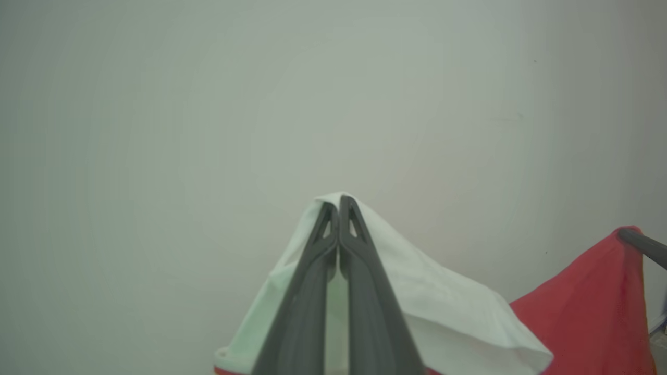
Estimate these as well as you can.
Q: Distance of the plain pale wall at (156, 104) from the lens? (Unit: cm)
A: approx. 29.2 centimeters
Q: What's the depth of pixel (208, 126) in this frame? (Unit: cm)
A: approx. 31.5 centimeters
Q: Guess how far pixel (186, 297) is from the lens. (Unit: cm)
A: approx. 31.8 centimeters
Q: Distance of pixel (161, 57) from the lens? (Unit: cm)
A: approx. 33.2 centimeters
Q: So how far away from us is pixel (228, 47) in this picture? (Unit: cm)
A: approx. 35.6 centimeters
